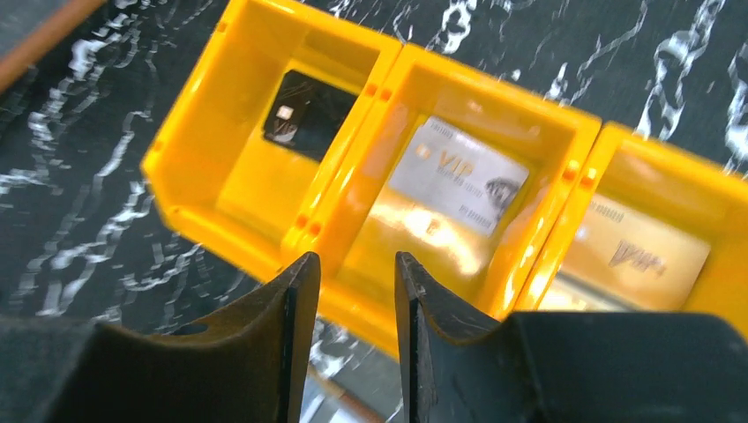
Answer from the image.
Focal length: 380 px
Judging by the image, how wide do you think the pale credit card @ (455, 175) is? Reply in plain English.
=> Probably around 60 millimetres.
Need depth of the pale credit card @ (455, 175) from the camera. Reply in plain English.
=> Maybe 285 millimetres.
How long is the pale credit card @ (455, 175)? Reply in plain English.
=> That's around 86 millimetres.
